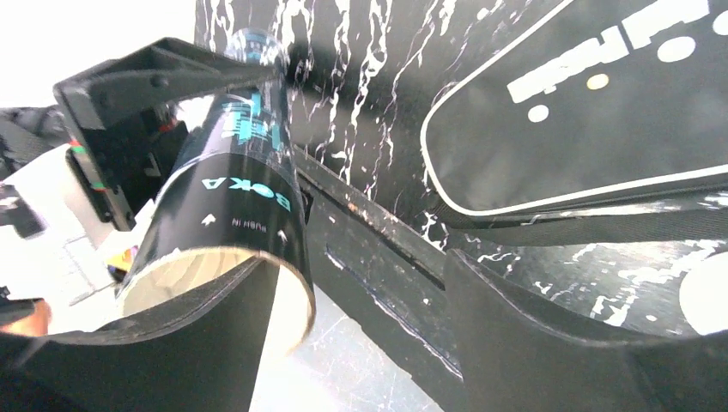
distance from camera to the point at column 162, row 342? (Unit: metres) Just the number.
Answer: 0.066
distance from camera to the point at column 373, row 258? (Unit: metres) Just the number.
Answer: 0.418
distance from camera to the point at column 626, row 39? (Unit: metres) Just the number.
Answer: 0.217
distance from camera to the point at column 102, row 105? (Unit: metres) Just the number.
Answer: 0.189
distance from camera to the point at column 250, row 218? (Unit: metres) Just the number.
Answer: 0.128
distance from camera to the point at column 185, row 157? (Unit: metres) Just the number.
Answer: 0.172
